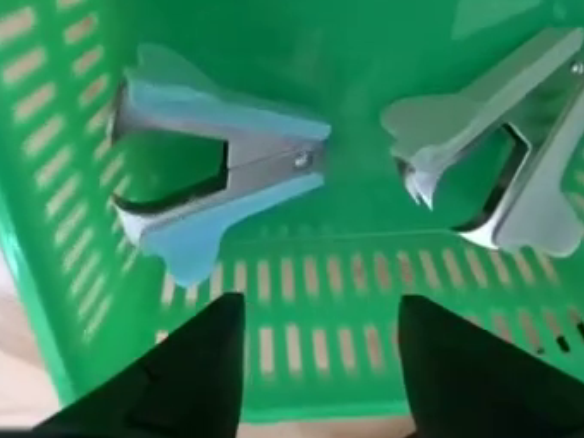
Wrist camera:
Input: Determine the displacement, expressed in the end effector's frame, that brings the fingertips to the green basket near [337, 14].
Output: Right: 0.004 meters / up: 0.057 meters / forward: 0.048 meters
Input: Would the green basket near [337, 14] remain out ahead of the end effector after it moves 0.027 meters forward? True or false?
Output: True
